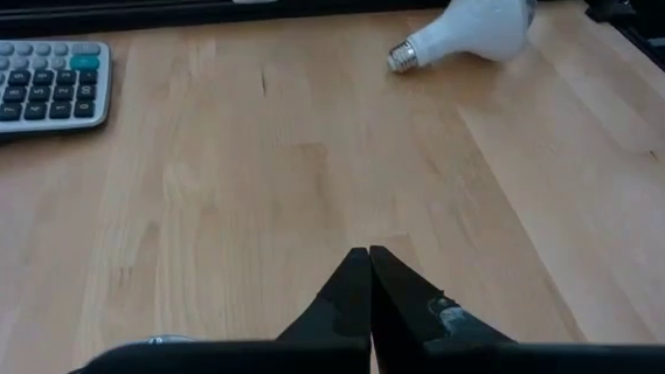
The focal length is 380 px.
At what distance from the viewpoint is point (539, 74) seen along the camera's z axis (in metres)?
0.394

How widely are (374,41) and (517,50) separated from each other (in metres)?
0.144

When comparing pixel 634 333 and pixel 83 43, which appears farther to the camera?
pixel 83 43

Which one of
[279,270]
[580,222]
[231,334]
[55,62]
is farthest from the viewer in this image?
[55,62]

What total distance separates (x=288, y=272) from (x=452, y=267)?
0.111m

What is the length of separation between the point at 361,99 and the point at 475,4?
13.7 centimetres

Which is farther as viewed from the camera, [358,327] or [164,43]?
[164,43]

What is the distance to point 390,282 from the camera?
0.267 feet

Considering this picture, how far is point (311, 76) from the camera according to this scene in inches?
14.64

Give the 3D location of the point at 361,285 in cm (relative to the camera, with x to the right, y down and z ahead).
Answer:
(0.6, 2.1, 7.9)

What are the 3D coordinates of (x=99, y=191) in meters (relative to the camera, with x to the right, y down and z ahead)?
(-0.172, 0.003, 0.279)

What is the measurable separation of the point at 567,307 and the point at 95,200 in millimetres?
335

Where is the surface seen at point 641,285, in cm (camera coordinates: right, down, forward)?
(21.2, 6.8, 25.3)

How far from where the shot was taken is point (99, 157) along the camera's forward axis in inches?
11.76

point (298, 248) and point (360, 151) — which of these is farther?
point (360, 151)

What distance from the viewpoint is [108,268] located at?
24.3cm

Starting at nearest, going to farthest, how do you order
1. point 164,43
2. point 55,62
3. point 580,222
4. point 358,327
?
point 358,327 < point 580,222 < point 55,62 < point 164,43

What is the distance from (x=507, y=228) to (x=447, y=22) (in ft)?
0.678

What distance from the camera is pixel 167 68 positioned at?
1.214 ft

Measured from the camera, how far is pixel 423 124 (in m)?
0.339

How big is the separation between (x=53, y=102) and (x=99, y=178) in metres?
0.081

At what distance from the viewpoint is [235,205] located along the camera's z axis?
0.278 metres

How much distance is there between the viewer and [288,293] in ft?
0.782
